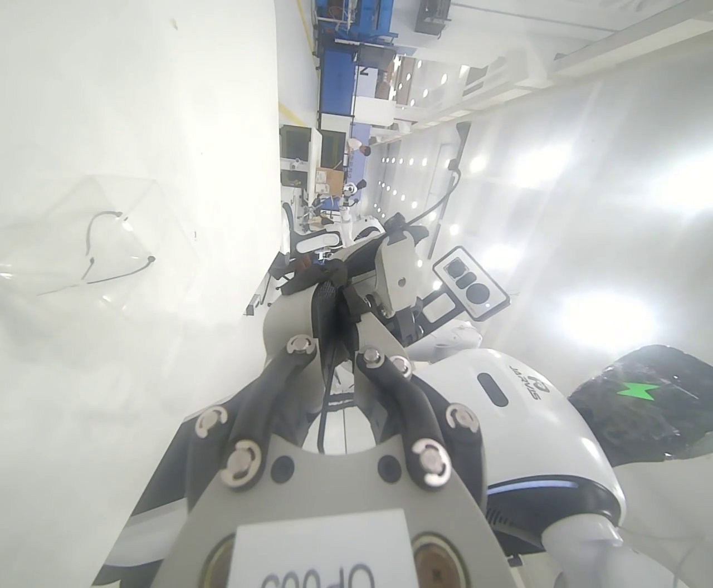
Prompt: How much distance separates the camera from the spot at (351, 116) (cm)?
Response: Approx. 519.2 cm

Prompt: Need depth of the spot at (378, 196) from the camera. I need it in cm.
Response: Approx. 662.5 cm

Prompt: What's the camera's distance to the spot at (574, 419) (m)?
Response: Approx. 0.406 m

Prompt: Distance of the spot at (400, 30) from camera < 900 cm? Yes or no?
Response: Yes

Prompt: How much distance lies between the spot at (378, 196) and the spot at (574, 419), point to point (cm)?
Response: Approx. 682.9 cm

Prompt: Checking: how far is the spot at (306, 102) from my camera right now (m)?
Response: Approx. 4.168 m

